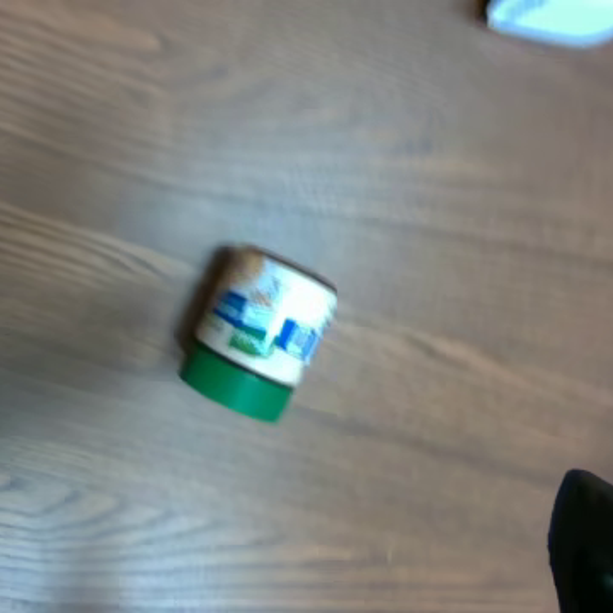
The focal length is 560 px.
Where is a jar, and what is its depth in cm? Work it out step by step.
Position in the image: (261, 334)
Endpoints: (224, 403), (293, 262)
Size in the image = √((293 − 224)² + (403 − 262)²) = 157 px
Actual size ≈ 8.4 cm
Distance = focal length × actual size ÷ size in the image = 560 × 8.4 ÷ 157 = 30.0 cm
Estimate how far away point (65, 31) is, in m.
0.318
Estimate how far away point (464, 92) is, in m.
0.364
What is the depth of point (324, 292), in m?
0.300
